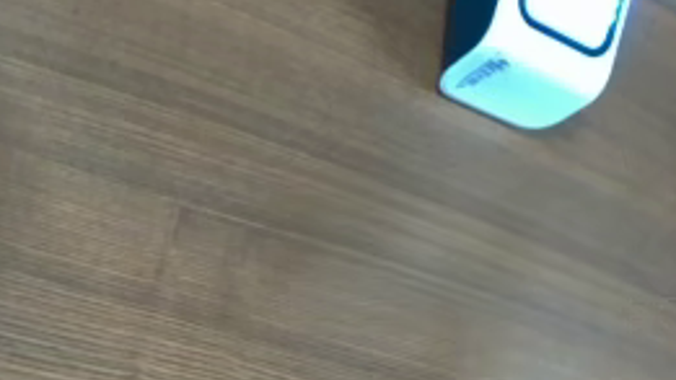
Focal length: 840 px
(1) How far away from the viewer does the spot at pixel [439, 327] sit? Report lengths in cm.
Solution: About 45.7 cm.
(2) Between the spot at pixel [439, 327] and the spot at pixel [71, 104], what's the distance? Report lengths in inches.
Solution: approx 8.8 in
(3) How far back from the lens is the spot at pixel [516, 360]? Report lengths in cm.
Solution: Looks like 48.1 cm.
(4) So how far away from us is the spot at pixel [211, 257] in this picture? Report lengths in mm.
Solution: It's 395 mm away.
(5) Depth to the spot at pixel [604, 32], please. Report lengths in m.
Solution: Around 0.483 m.
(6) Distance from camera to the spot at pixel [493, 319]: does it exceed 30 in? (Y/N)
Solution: N
